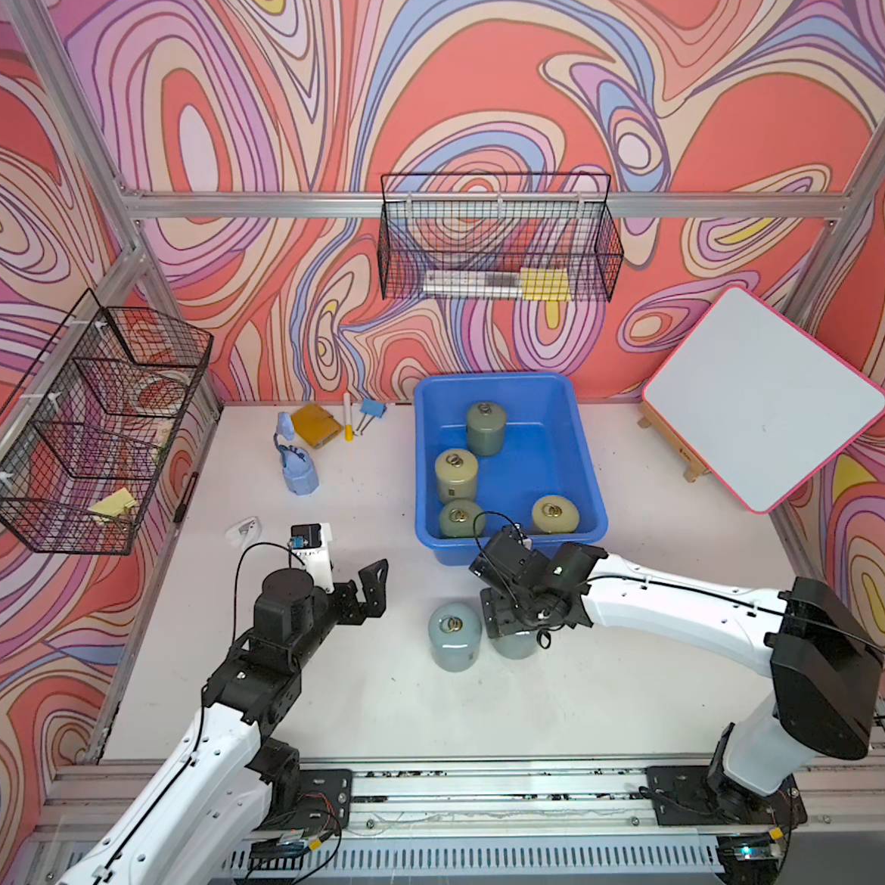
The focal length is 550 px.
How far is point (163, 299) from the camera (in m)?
1.027
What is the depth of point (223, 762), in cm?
51.9
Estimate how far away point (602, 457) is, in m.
1.137
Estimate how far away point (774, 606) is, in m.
0.472
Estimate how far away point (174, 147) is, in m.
0.853
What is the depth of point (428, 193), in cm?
92.2
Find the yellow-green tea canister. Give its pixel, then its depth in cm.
(550, 514), 93.0 cm
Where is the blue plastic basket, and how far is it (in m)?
(544, 485), 1.069 m
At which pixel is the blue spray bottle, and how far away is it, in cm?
(298, 472), 102.3 cm
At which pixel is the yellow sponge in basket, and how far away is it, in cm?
(119, 501), 72.7 cm
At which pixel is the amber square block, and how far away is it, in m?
(317, 426), 1.168 m
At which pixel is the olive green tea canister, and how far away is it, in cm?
(456, 470), 99.9 cm
